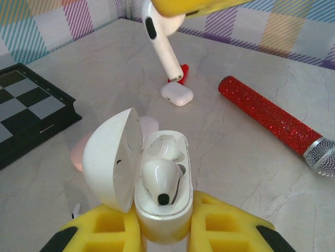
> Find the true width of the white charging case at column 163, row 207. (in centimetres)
Around 4.1 cm
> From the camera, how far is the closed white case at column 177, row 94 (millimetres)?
Around 378 mm
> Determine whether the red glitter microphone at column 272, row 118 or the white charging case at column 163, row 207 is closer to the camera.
The white charging case
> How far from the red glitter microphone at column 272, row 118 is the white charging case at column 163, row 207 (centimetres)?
Around 31.3 cm
